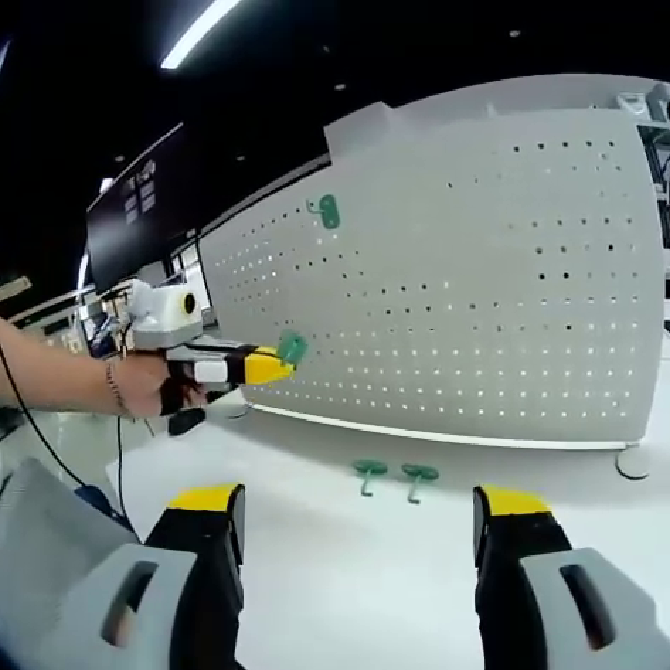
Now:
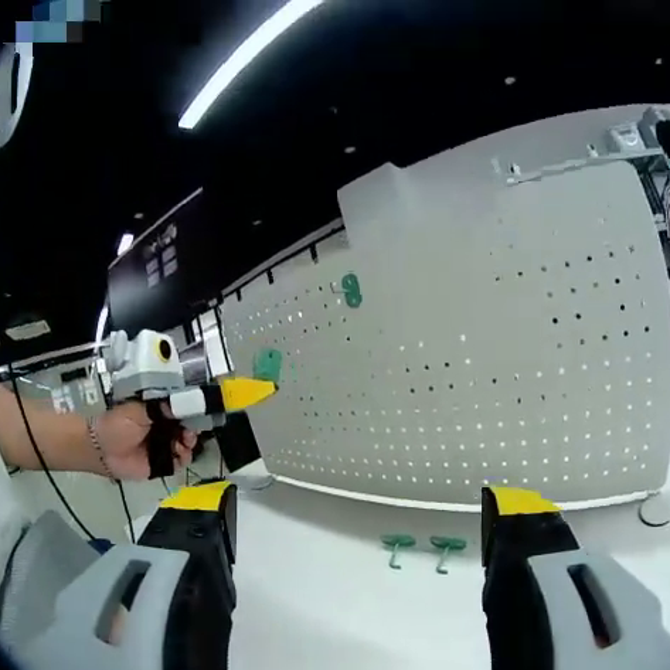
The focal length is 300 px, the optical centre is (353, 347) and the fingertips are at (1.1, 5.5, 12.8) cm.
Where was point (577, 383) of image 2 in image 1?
[559, 317]
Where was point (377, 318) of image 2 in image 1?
[355, 241]
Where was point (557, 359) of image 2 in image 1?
[539, 290]
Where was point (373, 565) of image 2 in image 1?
[345, 494]
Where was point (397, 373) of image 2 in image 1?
[373, 294]
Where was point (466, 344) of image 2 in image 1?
[445, 268]
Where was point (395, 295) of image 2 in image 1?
[374, 216]
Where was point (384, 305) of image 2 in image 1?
[364, 228]
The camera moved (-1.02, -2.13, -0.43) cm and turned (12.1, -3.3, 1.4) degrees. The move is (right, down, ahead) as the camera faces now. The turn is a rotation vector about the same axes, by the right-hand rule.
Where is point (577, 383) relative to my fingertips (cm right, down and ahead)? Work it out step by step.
Match in image 1: (559, 317)
Lens distortion: too large to triangulate
Depth by eye ≈ 24.5 cm
Right of the camera ≈ 23.0 cm
Down from the camera ≈ 3.6 cm
From the fingertips = (right, down, depth) - fingertips = (23.0, 3.6, 24.5) - (1.1, 5.5, 12.8) = (21.9, -1.9, 11.7) cm
If I closed now, would that point be between the fingertips? no
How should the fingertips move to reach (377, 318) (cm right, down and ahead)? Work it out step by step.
Match in image 1: (355, 241)
Lens distortion: too large to triangulate
Depth by eye ≈ 37.3 cm
Right of the camera = (x - centre x) * depth / focal length = (377 - 353) * 37.3 / 300 = 3.0 cm
Down from the camera = (y - centre y) * depth / focal length = (318 - 347) * 37.3 / 300 = -3.6 cm
From the fingertips = (right, down, depth) - fingertips = (3.0, -3.6, 37.3) - (1.1, 5.5, 12.8) = (1.9, -9.1, 24.5) cm
If I closed now, would that point be between the fingertips? no
